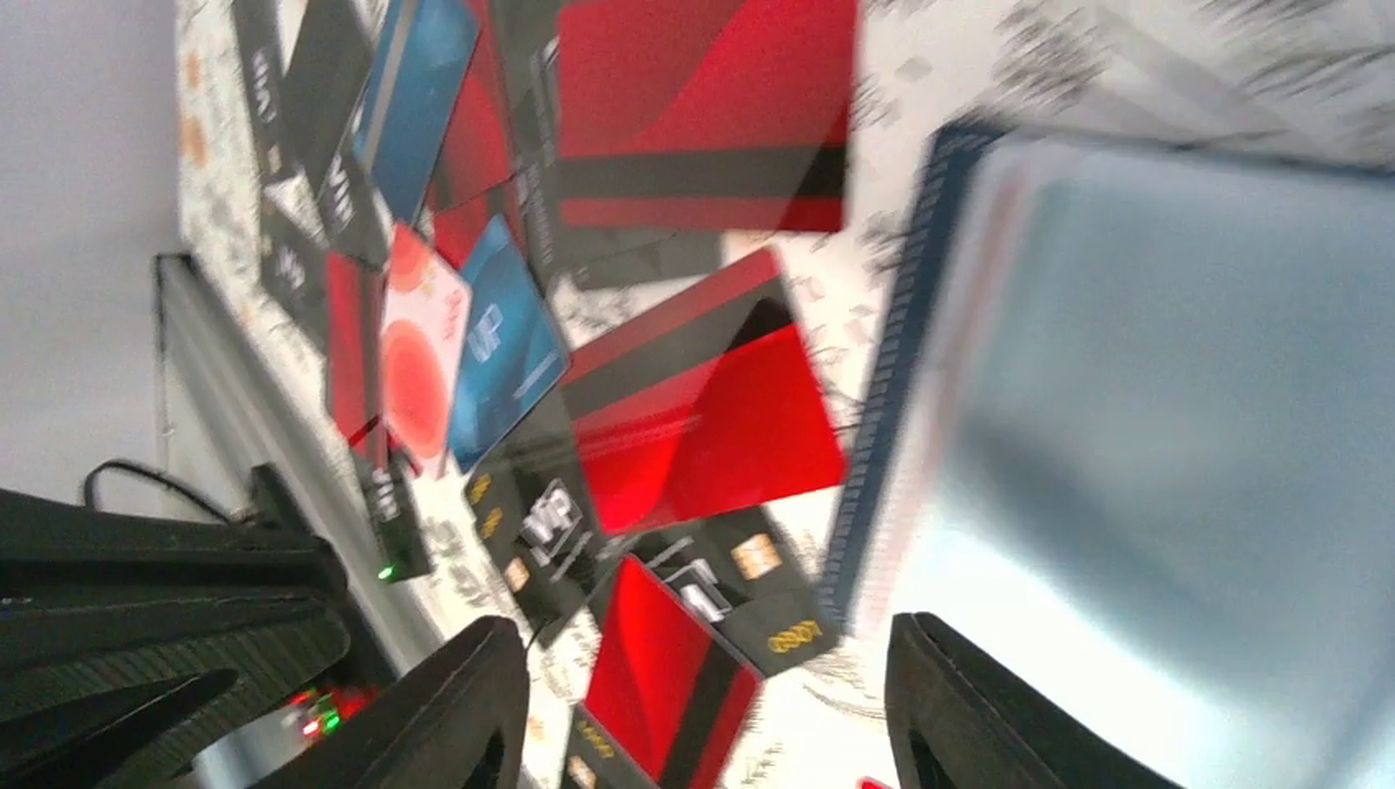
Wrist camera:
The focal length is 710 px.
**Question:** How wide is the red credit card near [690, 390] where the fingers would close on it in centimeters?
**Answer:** 5.4 cm or so.

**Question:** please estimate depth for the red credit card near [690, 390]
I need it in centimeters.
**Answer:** Estimated at 17.6 cm.

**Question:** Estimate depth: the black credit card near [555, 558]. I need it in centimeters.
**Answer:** I'd say 22.7 cm.

